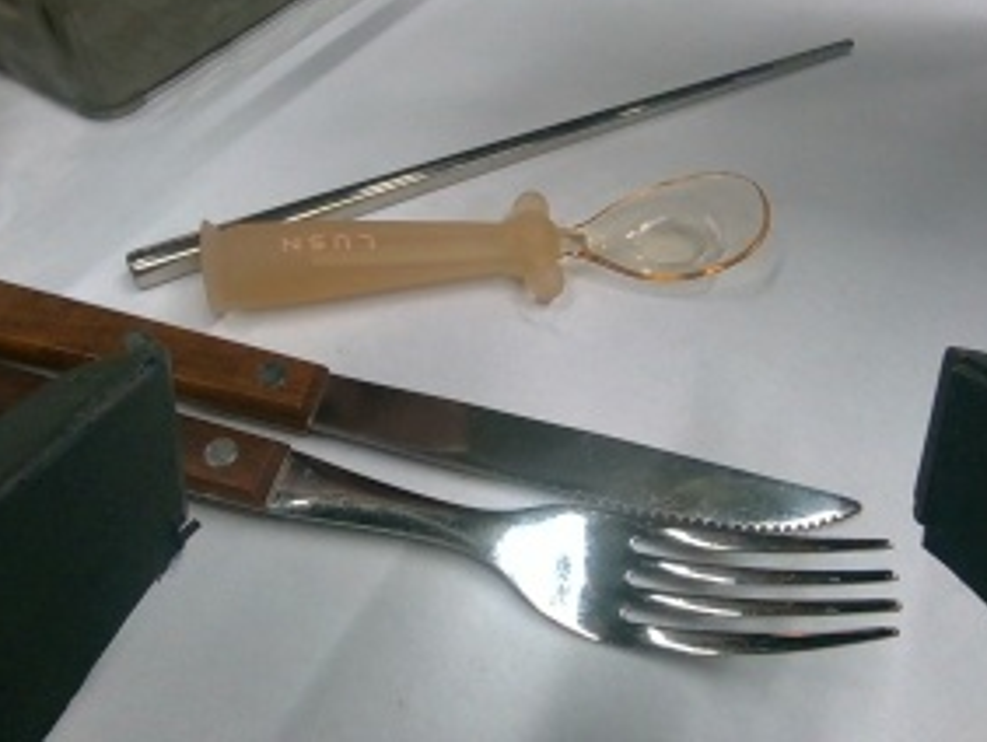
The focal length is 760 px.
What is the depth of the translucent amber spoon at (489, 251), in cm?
18.9
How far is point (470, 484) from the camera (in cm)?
14.5
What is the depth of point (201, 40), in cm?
21.7
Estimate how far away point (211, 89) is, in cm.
21.6
